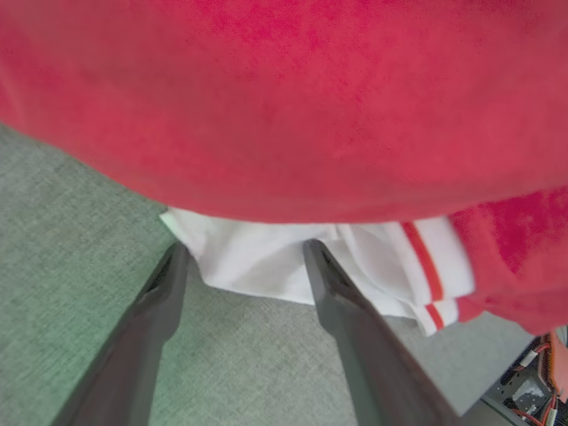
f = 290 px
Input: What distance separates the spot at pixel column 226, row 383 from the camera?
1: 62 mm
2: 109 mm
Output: 2
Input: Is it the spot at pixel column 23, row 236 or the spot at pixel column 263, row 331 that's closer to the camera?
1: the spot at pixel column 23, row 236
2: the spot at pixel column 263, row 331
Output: 1
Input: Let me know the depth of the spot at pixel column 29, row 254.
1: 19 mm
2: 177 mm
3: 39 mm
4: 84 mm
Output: 4
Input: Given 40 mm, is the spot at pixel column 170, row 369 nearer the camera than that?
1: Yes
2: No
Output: 2
